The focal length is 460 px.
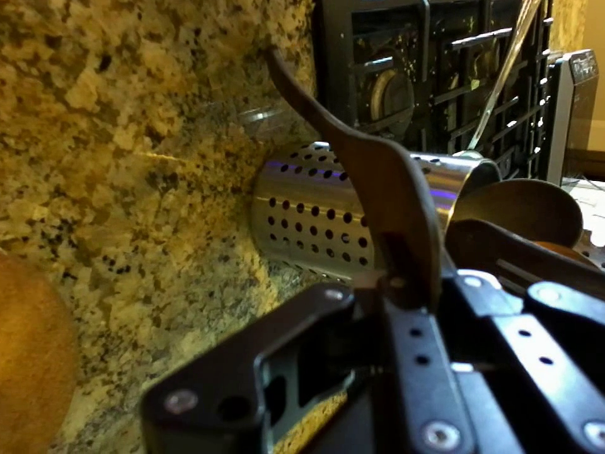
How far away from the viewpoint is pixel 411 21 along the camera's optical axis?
1.710ft

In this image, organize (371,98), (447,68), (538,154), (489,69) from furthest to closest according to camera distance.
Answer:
(538,154) > (489,69) > (447,68) > (371,98)

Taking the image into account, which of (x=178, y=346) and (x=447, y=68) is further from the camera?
(x=447, y=68)

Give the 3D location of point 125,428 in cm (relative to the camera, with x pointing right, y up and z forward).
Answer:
(-2.9, -3.3, 7.7)

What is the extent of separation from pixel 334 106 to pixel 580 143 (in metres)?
1.026

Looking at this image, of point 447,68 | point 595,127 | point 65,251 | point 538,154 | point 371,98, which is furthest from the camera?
point 595,127

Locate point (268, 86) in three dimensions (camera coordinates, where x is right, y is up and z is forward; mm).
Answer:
(-29, 120, 396)

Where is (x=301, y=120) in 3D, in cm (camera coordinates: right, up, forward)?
(-0.1, 10.0, 43.5)

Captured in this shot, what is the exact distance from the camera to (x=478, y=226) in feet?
0.891

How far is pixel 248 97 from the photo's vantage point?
382 millimetres

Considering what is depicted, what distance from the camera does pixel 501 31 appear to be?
73.2 cm

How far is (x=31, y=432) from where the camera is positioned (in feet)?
0.939

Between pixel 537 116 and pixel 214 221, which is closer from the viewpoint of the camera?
pixel 214 221

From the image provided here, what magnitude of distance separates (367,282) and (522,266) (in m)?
0.167

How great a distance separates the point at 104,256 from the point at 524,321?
277 mm

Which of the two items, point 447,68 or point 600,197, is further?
point 600,197

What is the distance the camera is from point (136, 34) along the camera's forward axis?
0.993 feet

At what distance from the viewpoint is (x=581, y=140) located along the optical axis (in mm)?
1197

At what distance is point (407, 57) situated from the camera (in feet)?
1.782

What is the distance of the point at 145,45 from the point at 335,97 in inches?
7.59

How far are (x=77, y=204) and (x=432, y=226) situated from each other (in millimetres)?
236

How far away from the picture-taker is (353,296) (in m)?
0.124

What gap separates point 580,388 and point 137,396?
1.103ft
